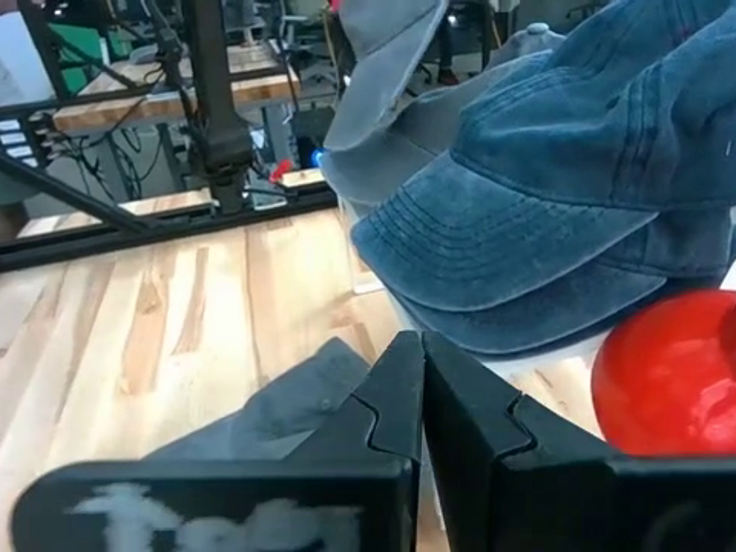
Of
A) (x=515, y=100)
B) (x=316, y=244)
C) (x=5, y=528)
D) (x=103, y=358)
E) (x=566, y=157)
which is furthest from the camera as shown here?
(x=316, y=244)

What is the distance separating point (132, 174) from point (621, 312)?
212.4cm

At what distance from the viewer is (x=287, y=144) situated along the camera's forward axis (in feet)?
7.19

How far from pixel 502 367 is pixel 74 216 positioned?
85.0cm

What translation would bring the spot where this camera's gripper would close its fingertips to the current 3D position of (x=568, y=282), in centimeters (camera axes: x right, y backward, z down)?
(8.7, -14.0, -1.4)

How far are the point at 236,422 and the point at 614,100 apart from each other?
0.34m

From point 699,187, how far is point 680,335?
0.222 ft

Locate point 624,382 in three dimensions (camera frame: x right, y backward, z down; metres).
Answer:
(0.120, -0.227, 0.049)

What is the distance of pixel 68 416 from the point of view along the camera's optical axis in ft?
1.58

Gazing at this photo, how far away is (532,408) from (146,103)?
6.160 feet

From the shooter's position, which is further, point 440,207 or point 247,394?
point 247,394

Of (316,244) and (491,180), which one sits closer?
(491,180)

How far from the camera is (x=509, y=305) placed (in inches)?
9.64

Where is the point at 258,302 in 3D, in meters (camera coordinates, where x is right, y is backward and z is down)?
(-0.133, -0.612, 0.032)

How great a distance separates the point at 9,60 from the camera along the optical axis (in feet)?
5.83

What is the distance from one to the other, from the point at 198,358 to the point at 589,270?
1.377 ft

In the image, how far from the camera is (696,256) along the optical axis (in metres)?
0.25

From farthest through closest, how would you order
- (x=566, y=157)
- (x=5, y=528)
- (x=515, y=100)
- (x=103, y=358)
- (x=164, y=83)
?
(x=164, y=83), (x=103, y=358), (x=5, y=528), (x=515, y=100), (x=566, y=157)

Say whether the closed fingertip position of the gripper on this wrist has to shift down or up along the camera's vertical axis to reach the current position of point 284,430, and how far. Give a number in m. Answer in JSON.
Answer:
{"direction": "down", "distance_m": 0.098}

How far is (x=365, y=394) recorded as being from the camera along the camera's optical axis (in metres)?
0.07

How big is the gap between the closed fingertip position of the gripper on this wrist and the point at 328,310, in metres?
0.48

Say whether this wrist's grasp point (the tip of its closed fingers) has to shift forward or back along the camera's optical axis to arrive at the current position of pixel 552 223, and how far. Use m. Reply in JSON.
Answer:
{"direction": "forward", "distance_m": 0.131}

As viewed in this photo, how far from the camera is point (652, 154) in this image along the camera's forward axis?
0.22 m

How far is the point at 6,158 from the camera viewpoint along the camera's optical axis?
0.67 metres

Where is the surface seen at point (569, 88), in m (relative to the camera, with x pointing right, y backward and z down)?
(0.108, -0.261, -0.100)

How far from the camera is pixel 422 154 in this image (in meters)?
0.33

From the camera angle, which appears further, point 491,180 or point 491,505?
point 491,180
